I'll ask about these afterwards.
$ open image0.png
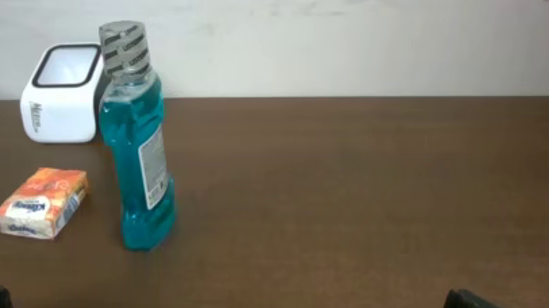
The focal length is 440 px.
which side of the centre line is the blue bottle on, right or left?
Left.
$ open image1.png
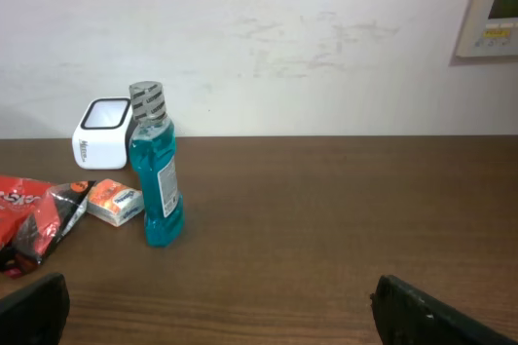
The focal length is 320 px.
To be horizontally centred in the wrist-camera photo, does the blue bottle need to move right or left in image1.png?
Right.
